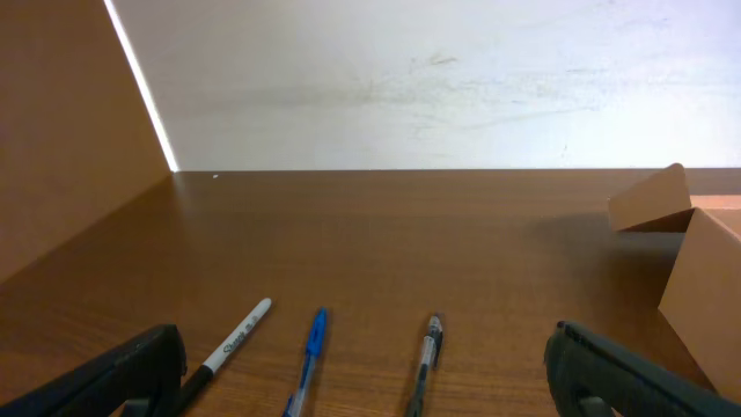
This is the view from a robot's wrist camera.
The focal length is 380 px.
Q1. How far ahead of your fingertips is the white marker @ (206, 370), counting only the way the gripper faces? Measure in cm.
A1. Roughly 14.1 cm.

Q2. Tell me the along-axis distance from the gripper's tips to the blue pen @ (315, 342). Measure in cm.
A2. Approx. 16.1 cm.

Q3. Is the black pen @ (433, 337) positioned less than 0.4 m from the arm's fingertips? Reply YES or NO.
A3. YES

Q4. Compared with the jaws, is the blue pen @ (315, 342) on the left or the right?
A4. I'd say left.

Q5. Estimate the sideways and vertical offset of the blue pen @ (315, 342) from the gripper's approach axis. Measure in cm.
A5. Go 4.6 cm left and 16.5 cm down.

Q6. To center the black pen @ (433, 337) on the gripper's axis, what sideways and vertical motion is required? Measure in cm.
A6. It's 5.1 cm right and 15.8 cm down.

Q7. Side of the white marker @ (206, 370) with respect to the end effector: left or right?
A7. That's left.

